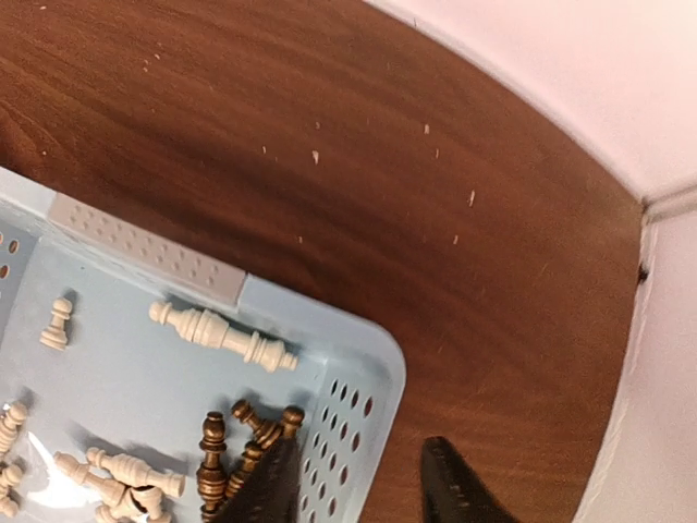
Looking at this photo, what's the depth of the basket wall near (370, 360)? Answer: 133 mm.
Say whether the spot at (604, 432) sits closer to the lens than the spot at (195, 390) does. (yes/no) Answer: No.
the depth at the spot at (561, 148)? Answer: 298 mm.
How far are the spot at (179, 298) and the basket wall near (370, 360) from each other? Answer: 113 mm.
Pick the nearer of the spot at (643, 429) and the spot at (179, 298). Answer: The spot at (179, 298).
Is the spot at (535, 256) set back farther from the camera than the spot at (118, 440)? (yes/no) Answer: Yes.
How far would I have to move to get from the spot at (643, 429) to the spot at (561, 148) in a straight line? Answer: 296 mm.
What's the spatial distance between the spot at (535, 256) and the spot at (195, 390)? Answer: 251 mm.
